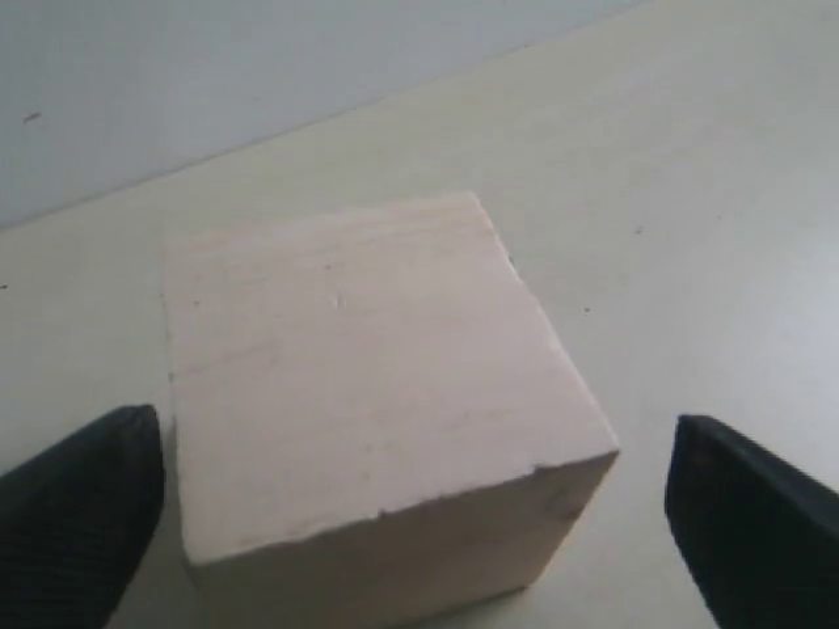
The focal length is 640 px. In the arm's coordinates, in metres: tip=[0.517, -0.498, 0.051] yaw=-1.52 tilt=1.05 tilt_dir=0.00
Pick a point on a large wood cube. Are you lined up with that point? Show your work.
Large wood cube: at (397, 442)
Where the gripper would land, going straight down: (425, 457)
Error right in the picture ≈ -0.006 m
Error up in the picture ≈ 0.000 m
Picture right, in the arm's axes = (cos(yaw), sin(yaw)) = (cos(-1.52), sin(-1.52)) = (0.051, -0.999)
Picture up, in the arm's axes = (-sin(yaw), cos(yaw)) = (0.999, 0.051)
Move = error right * picture right + error up * picture up = -0.006 * (0.051, -0.999) + 0.000 * (0.999, 0.051) = (0.000, 0.006) m
New position = tip + move = (0.517, -0.498) + (0.000, 0.006) = (0.517, -0.492) m
Distance to move = sqrt(0.000^2 + 0.006^2) = 0.006 m
Lined up (within 0.02 m)? 0.006 < 0.02, so yes
